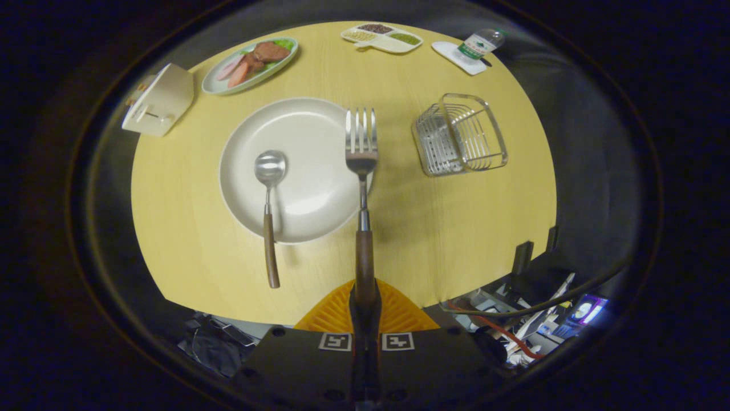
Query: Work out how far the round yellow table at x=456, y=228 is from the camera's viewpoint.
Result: 27.2 centimeters
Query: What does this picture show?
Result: A gripper holds a fork over a table set with a round plate, a spoon, a wire basket, dishes of food and a bottle.
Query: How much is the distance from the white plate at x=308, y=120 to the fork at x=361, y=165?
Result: 15.7 centimeters
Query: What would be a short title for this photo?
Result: Robot gripper at a dining table
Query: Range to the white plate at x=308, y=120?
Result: 21.7 centimeters
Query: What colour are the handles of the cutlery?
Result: Brown
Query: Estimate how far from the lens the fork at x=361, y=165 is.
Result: 13.3 centimeters
